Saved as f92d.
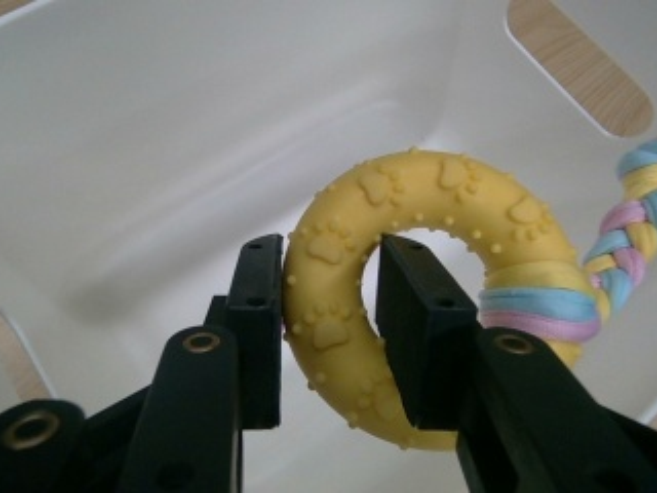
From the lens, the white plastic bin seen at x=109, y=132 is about 17.8 cm away.
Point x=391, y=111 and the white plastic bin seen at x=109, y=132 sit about 18.3 cm from each other.
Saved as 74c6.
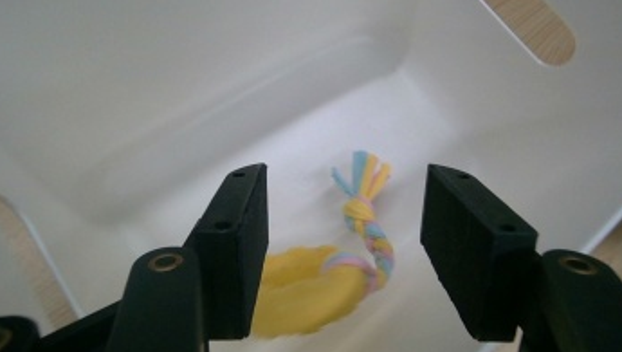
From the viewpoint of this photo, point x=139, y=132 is 24.2 cm away.
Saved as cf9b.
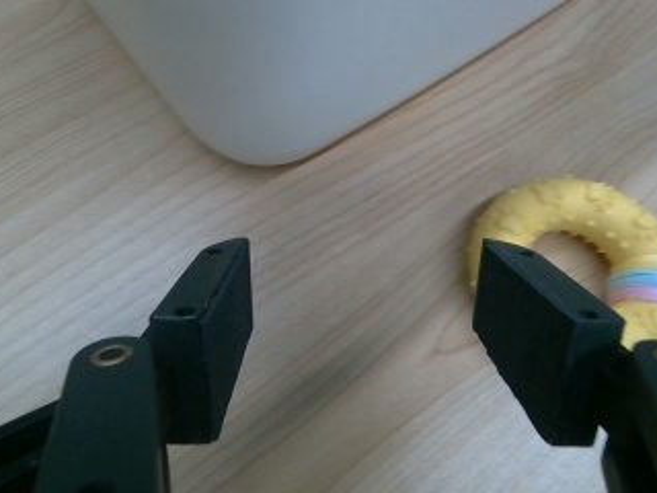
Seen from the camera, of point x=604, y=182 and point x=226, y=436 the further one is point x=604, y=182.
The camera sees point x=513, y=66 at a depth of 20.4 cm.
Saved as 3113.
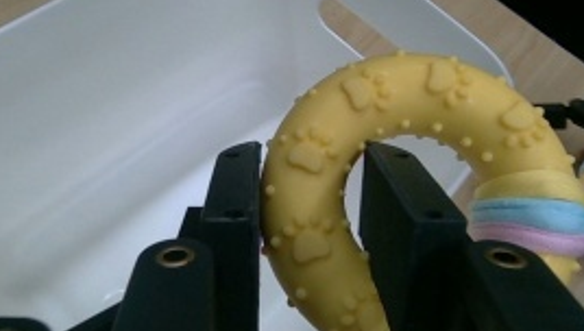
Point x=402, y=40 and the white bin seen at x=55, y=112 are 20.3 cm apart.
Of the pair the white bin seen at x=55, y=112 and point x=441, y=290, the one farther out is the white bin seen at x=55, y=112.
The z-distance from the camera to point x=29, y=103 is 23.5 cm.
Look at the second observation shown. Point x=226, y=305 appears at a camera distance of 7.6 cm.
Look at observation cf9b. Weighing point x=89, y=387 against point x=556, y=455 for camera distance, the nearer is point x=89, y=387.
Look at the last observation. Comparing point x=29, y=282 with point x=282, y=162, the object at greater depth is point x=29, y=282.
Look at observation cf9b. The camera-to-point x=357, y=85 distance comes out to 15.1 cm.
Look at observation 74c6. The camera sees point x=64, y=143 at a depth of 20.1 cm.
